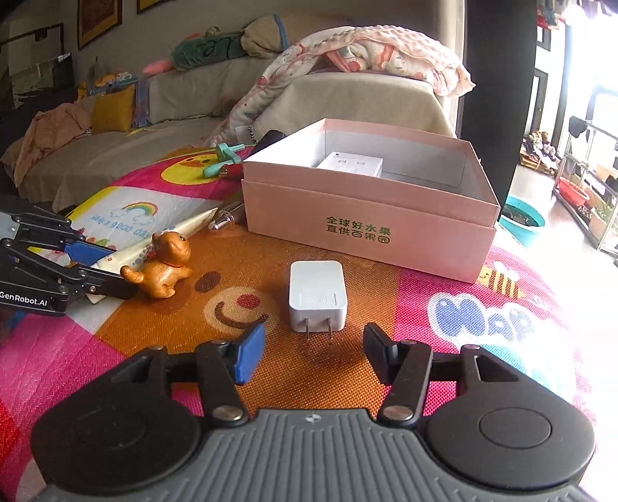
Would the test x < width / 2 evaluate to true for the dog? -> Yes.
A vertical line starts at the photo's centre and slides sideways. To cross the dog before reaching a side edge, which way should it slide, left or right? -> Left.
To drag the charger away from the tube, should I pull it rightward in the picture? -> Yes.
To centre the tube by trimming the frame, which side should I trim, right or left? -> Right.
